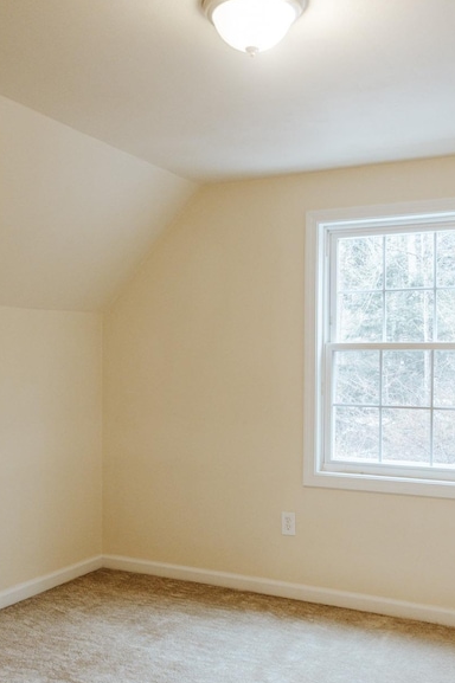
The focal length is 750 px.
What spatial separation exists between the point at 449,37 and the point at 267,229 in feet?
6.25

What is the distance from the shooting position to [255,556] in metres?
4.25

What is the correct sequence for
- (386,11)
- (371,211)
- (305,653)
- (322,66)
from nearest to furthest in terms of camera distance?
(386,11), (322,66), (305,653), (371,211)

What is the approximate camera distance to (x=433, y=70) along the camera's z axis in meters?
2.75

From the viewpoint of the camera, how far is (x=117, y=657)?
10.7 feet

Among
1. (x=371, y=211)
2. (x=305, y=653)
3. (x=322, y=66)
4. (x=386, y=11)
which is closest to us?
(x=386, y=11)

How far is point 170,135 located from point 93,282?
1242 mm

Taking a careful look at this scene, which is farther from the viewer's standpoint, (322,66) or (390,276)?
(390,276)

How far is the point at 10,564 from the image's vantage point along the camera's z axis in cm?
399

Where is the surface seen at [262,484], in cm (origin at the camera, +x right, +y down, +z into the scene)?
(20, 82, 426)

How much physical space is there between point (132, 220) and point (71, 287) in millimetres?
518

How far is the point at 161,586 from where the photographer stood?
14.1ft

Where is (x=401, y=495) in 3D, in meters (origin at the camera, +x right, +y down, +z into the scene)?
(0.90, 0.80, 3.90)

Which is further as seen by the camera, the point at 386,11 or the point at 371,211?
the point at 371,211

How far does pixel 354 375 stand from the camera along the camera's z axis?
13.6 feet

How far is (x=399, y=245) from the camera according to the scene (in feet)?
13.3

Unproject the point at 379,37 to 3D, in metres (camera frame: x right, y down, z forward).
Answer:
(0.49, -0.98, 2.47)

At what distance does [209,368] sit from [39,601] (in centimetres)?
162

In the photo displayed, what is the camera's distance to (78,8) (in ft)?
7.33

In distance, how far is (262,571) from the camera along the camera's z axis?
4232 mm

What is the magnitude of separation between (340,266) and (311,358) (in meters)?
0.54

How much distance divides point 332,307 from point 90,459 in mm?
1780

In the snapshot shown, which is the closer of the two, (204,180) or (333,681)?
(333,681)
